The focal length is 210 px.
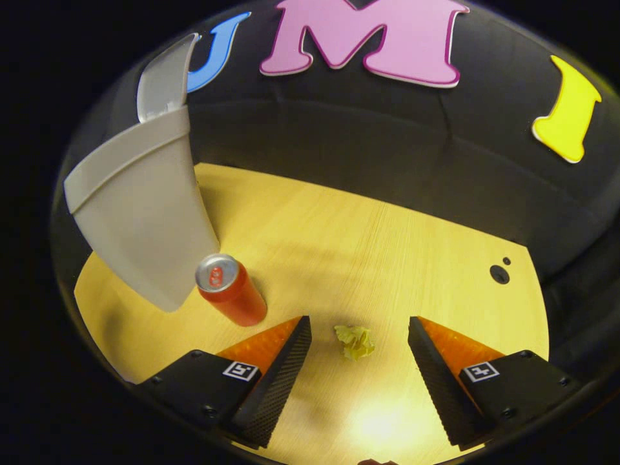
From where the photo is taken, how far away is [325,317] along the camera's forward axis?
27.9cm

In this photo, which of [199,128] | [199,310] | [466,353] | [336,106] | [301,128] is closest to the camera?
[466,353]

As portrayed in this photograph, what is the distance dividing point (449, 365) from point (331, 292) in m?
0.254

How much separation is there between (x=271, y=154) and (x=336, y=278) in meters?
0.396

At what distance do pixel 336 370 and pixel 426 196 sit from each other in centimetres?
46.2

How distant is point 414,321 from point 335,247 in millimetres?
267

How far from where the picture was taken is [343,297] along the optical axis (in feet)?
1.000

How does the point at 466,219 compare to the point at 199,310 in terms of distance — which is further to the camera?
the point at 466,219

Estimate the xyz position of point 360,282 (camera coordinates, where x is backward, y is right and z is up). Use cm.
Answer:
(-32.5, 8.1, -9.5)

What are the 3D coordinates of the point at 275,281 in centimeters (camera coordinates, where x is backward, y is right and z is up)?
(-32.6, -5.9, -9.0)

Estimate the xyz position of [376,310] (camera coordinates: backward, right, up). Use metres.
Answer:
(-0.286, 0.099, -0.138)

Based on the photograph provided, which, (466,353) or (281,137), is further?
(281,137)

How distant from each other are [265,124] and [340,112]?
190mm

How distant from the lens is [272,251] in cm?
37.2

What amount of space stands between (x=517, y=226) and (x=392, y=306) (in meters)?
0.488

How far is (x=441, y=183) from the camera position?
15.49 inches

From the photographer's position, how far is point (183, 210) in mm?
281

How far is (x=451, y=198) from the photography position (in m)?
0.409

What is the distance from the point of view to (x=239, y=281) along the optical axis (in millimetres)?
214

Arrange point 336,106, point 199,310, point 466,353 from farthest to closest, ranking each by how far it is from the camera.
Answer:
point 336,106
point 199,310
point 466,353

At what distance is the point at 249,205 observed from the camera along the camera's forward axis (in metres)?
0.474

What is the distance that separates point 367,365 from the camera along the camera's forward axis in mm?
219

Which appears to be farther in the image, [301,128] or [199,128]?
[199,128]
